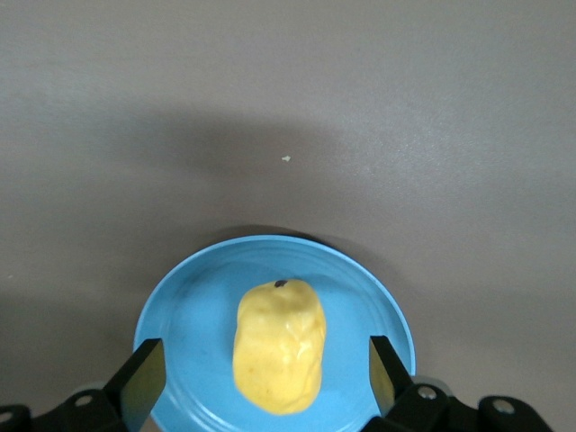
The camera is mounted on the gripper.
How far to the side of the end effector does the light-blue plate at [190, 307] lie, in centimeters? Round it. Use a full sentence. The horizontal offset in the image from the tool tip to the light-blue plate at [190, 307] is 6 centimeters to the left.
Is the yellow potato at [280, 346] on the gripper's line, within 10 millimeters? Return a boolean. false
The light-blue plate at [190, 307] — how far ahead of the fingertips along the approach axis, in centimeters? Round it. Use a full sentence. In the gripper's forward direction, the gap from the tips to the light-blue plate at [190, 307] measures 10 centimeters.
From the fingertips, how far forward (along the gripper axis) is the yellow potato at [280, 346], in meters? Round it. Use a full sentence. Moving straight along its axis, the tool tip reaches the level of the yellow potato at [280, 346] after 0.05 meters.
